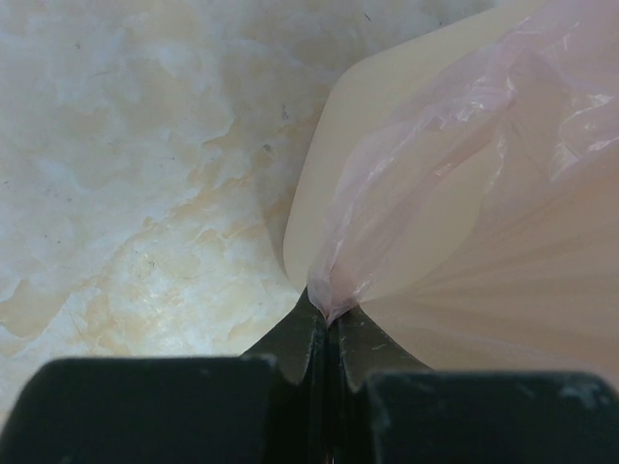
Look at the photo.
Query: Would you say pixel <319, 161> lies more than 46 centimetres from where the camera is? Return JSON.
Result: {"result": false}
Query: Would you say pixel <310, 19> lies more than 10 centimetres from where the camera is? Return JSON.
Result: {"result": true}
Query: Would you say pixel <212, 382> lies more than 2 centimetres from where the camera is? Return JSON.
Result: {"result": true}
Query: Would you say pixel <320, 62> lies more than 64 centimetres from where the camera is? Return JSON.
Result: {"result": false}
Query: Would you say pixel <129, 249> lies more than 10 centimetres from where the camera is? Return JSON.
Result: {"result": true}
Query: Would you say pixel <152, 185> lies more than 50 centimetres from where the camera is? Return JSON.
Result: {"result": false}
